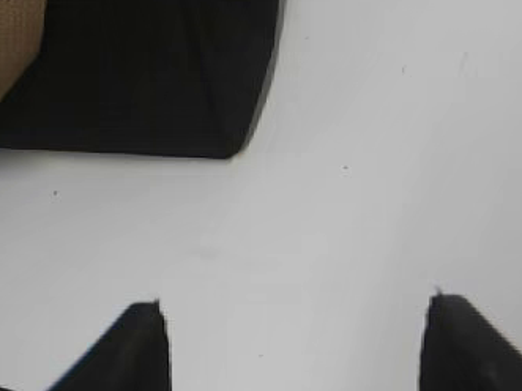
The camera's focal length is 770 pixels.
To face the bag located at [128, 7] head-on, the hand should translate 6.7 centimetres left and 1.2 centimetres up.
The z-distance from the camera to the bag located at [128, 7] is 32.7 centimetres.
